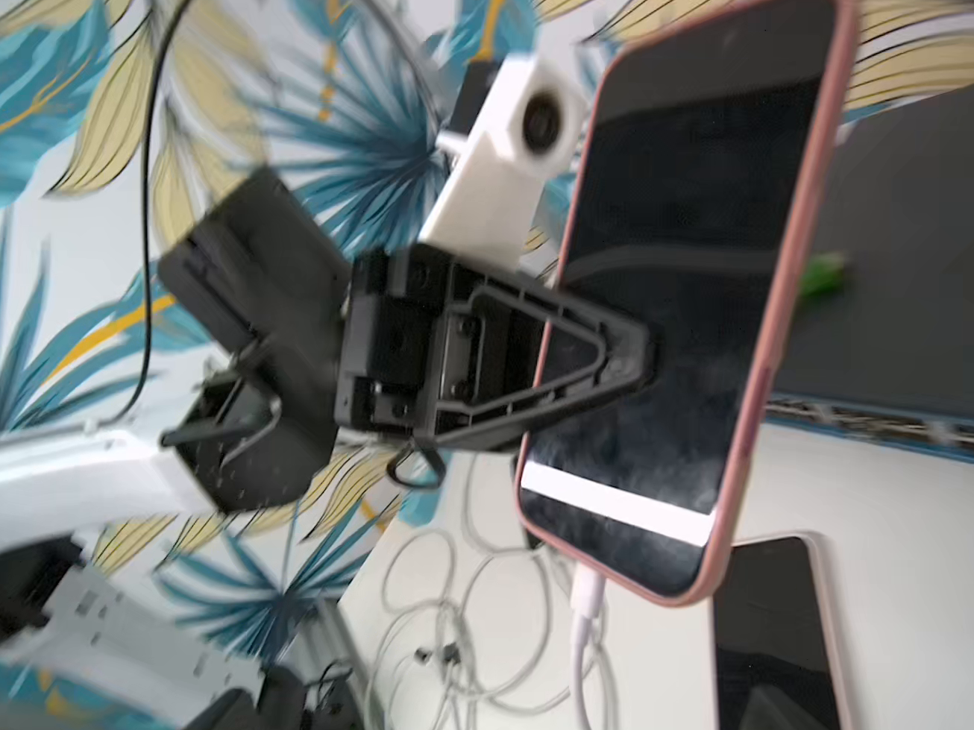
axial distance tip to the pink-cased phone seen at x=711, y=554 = 4.4cm.
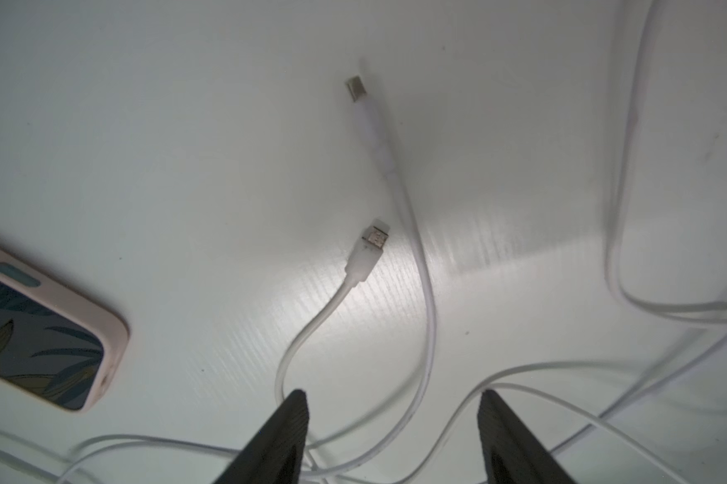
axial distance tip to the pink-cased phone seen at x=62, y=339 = 4.5cm.
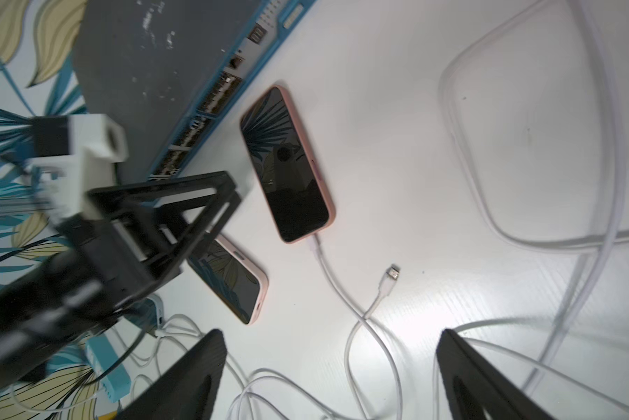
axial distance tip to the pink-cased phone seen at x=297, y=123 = 19.4cm.
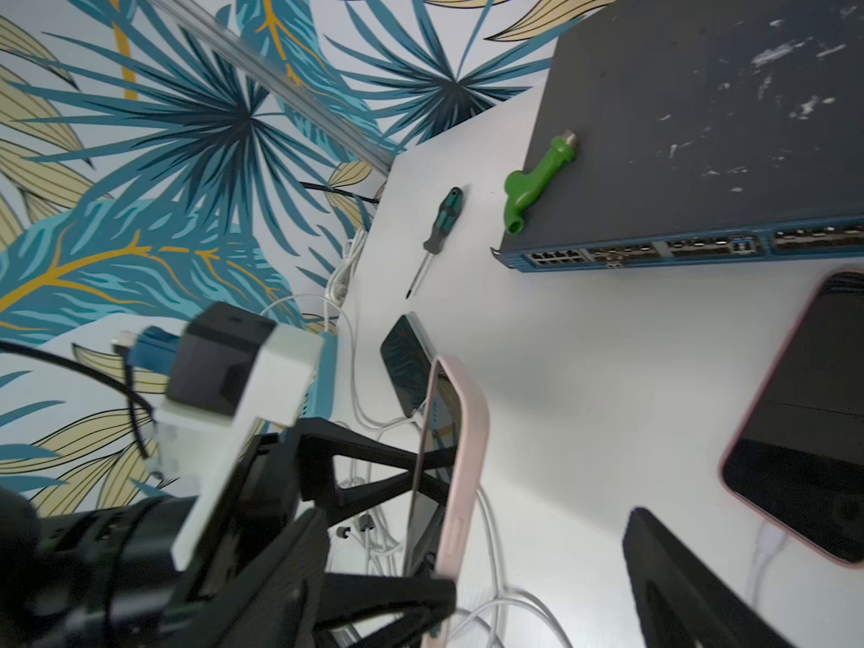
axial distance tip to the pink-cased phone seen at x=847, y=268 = 16.1cm.
